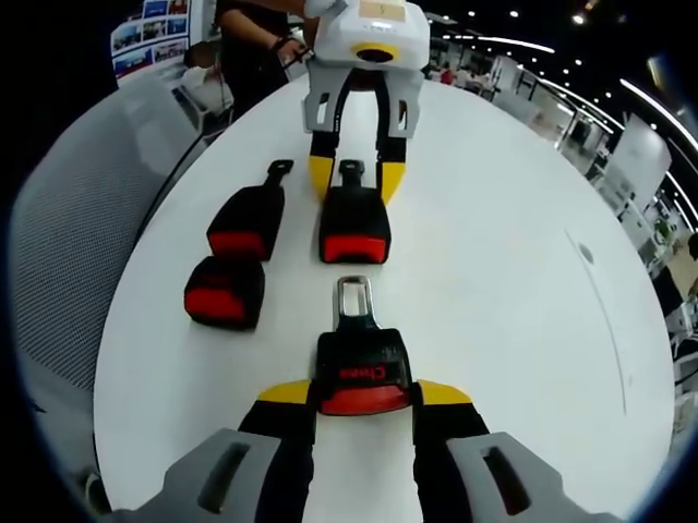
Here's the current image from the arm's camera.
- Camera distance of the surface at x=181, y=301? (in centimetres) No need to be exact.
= 15
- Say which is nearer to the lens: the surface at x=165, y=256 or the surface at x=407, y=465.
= surface at x=407, y=465
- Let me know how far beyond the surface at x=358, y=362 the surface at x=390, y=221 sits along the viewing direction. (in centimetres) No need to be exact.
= 10
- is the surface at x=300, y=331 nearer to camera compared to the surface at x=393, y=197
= yes
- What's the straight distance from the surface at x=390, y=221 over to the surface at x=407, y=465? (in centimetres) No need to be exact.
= 20
